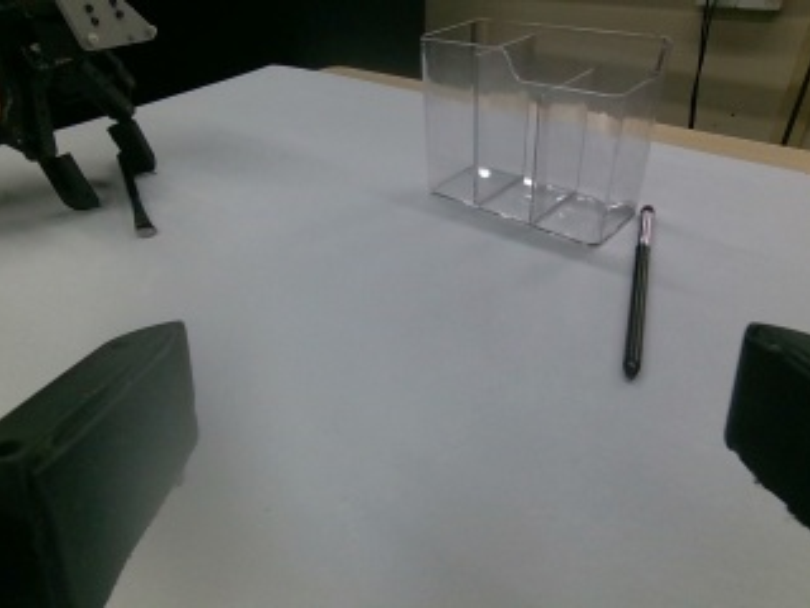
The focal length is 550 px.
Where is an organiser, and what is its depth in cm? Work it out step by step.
Position in the image: (537, 130)
Opposite edges: (426, 118), (650, 143)
Apparent size = √((650 - 426)² + (143 - 118)²) = 225 px
Real size ≈ 13.1 cm
Depth = focal length × real size / apparent size = 550 × 13.1 / 225 = 32.0 cm
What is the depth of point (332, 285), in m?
0.301
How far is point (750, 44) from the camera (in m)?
1.237
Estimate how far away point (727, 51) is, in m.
1.271
